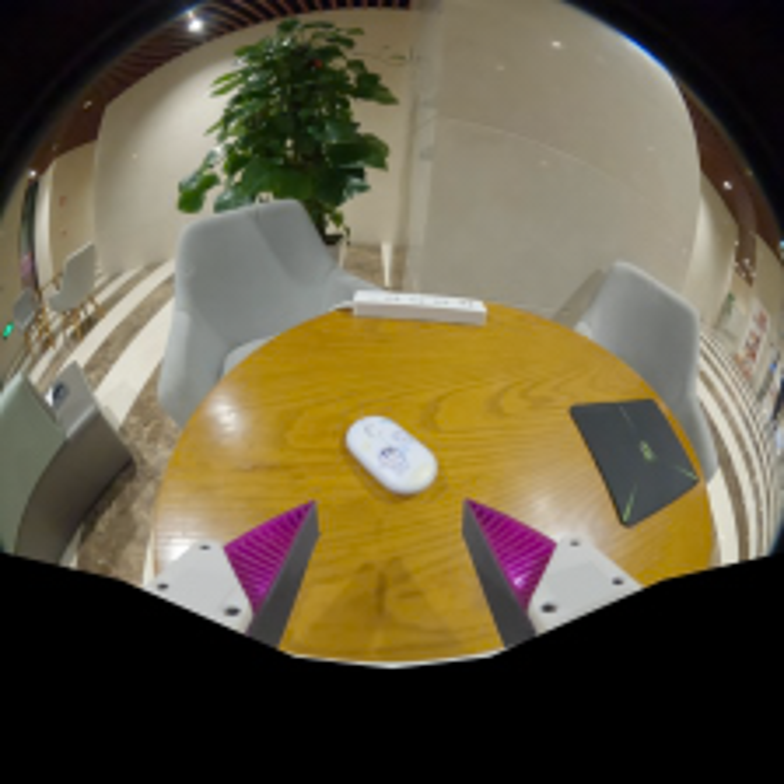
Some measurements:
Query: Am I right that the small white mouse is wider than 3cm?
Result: Yes.
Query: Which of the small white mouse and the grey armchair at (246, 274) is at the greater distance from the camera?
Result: grey armchair
